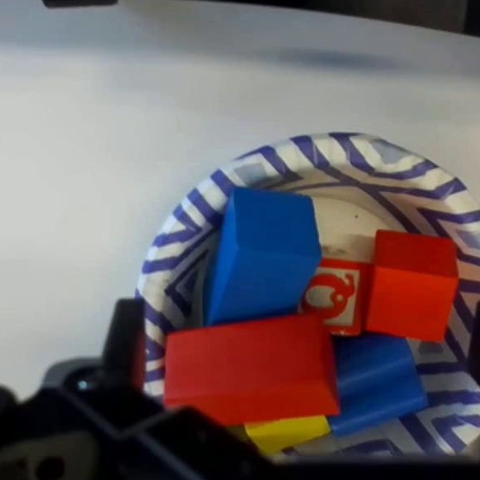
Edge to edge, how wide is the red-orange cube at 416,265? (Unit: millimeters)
30 mm.
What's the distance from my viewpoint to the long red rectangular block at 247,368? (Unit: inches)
8.6 in.
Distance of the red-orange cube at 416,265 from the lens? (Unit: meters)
0.229 m.
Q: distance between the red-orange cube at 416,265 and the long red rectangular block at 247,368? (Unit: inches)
3.0 in.
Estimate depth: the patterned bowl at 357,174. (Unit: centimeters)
23.4 cm.
